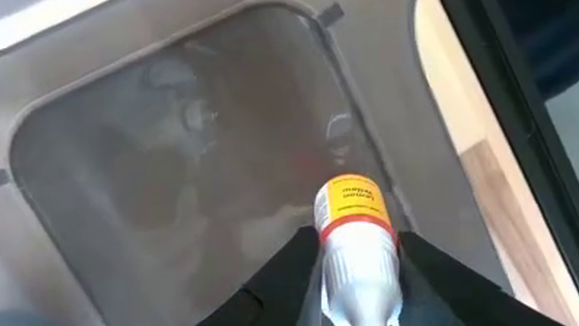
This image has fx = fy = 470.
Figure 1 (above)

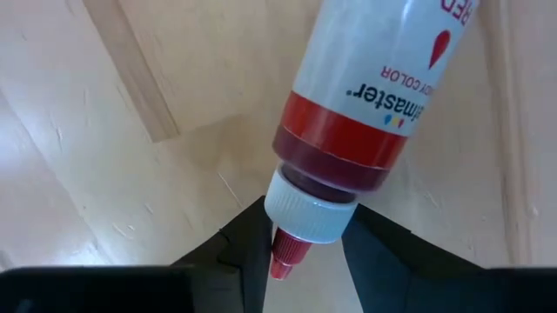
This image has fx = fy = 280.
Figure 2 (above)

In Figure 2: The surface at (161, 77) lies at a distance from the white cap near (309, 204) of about 6.6 centimeters.
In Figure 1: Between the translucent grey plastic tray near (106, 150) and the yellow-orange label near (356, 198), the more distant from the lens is the translucent grey plastic tray.
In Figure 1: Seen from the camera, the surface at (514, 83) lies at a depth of 18.3 centimeters.
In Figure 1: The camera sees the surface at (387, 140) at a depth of 18.0 centimeters.
